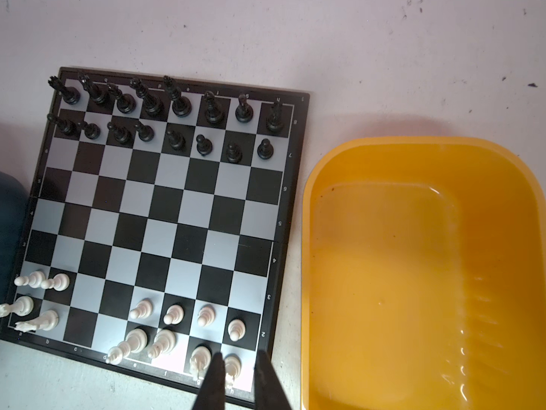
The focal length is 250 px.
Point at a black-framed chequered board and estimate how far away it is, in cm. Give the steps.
Location: (160, 224)
Endpoints: (30, 193), (285, 251)
Apparent size = √((285 - 30)² + (251 - 193)²) = 262 px
Physical size ≈ 27.8 cm
Depth = focal length × physical size / apparent size = 250 × 27.8 / 262 = 26.5 cm
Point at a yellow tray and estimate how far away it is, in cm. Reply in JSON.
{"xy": [432, 365], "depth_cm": 22.7}
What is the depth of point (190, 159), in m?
0.260
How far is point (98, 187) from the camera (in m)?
0.268
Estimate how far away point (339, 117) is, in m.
0.264
